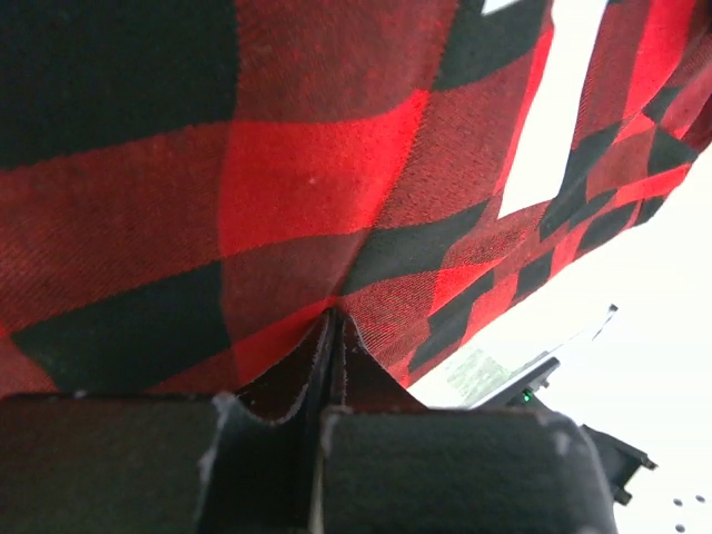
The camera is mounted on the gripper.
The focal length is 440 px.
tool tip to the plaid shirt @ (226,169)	8 centimetres
